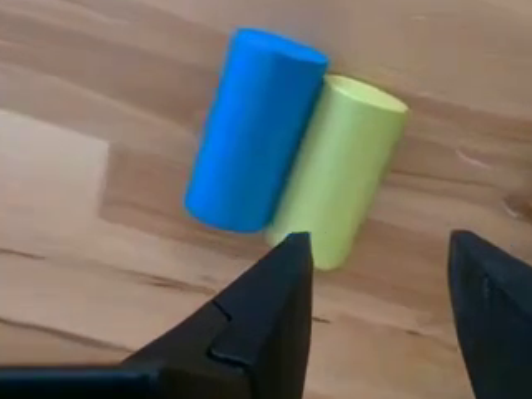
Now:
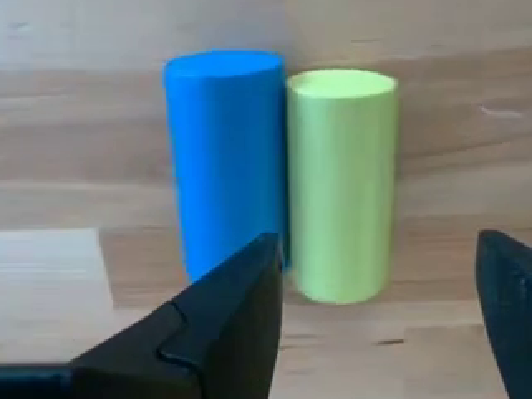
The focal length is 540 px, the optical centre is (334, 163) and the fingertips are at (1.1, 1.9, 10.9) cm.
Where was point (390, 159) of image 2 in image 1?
[381, 167]
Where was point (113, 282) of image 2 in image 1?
[106, 194]
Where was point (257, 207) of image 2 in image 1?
[264, 172]
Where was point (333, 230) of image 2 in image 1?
[322, 203]
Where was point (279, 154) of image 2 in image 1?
[302, 131]
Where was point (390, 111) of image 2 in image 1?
[396, 129]
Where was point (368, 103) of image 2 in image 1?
[386, 117]
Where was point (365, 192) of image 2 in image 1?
[355, 186]
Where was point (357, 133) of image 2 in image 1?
[367, 137]
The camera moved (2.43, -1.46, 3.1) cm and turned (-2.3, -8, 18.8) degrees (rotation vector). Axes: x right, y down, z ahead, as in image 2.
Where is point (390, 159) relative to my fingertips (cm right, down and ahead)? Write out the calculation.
Same point in image 1: (381, 167)
Lens distortion: small
Corrected for the turn = (381, 167) rotated by (2.3, 8, -18.8) degrees = (452, 117)
Shift in x = 452 − 390 = 62 px
Pixels from centre = 452 − 334 = 118 px
Depth = (focal length × move right − pixels from centre × move ahead) ÷ shift = (540 × 2.43 − 118 × 3.1) ÷ 62 = (1312.2 − 365.8) ÷ 62 = 946.4 ÷ 62 = 15.3 cm
Right of the camera = (x − centre x) × depth ÷ focal length = (390 − 334) × 15.3 ÷ 540 = 1.6 cm
Down from the camera = (y − centre y) × depth ÷ focal length = (159 − 163) × 15.3 ÷ 540 = -0.1 cm
From the fingertips = (right, down, depth) − fingertips = (1.6, -0.1, 15.3) − (1.1, 1.9, 10.9) = (0.5, -2.0, 4.4) cm
Would the fingertips close on that exact spot? no
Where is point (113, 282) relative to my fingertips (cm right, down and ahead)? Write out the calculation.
Same point in image 1: (106, 194)
Lens distortion: small
Corrected for the turn = (106, 194) rotated by (2.3, 8, -18.8) degrees = (207, 228)
Shift in x = 207 − 113 = 94 px
Pixels from centre = 207 − 334 = -127 px
Depth = (focal length × move right − pixels from centre × move ahead) ÷ shift = (540 × 2.43 − (-127) × 3.1) ÷ 94 = (1312.2 − (-393.7)) ÷ 94 = 1705.9 ÷ 94 = 18.1 cm
Right of the camera = (x − centre x) × depth ÷ focal length = (113 − 334) × 18.1 ÷ 540 = -7.4 cm
Down from the camera = (y − centre y) × depth ÷ focal length = (282 − 163) × 18.1 ÷ 540 = 4.0 cm
From the fingertips = (right, down, depth) − fingertips = (-7.4, 4.0, 18.1) − (1.1, 1.9, 10.9) = (-8.5, 2.1, 7.2) cm
Would the fingertips close on that exact spot? no
